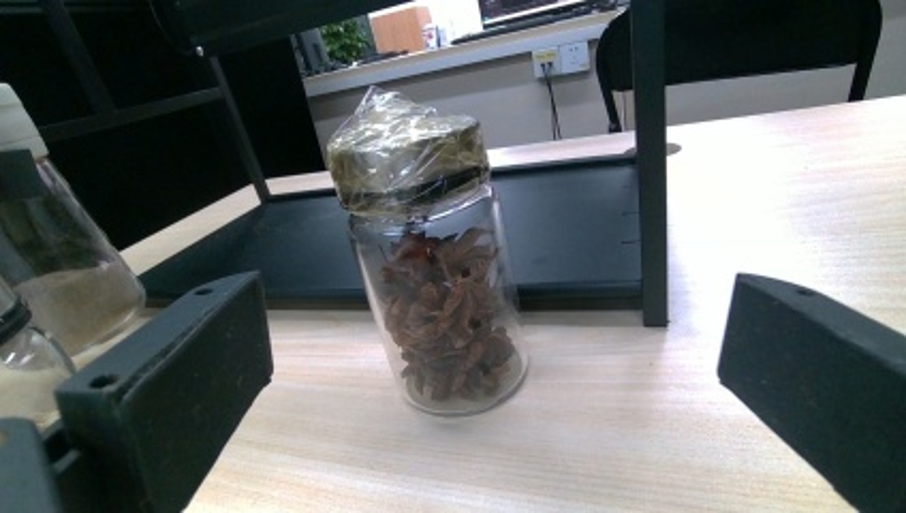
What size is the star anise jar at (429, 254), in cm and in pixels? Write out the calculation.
Real size ≈ 14.2 cm
Endpoints: (391, 92), (467, 412)
Size in the image = √((467 − 391)² + (412 − 92)²) = 329 px
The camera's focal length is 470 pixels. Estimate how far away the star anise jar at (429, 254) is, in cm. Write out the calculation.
Distance = focal length × real size / size in the image = 470 × 14.2 / 329 = 20.3 cm
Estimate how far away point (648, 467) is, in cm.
17.1
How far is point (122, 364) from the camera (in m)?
0.06
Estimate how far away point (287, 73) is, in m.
1.62
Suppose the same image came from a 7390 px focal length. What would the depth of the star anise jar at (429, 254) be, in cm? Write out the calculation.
Distance = focal length × real size / size in the image = 7390 × 14.2 / 329 = 319.0 cm
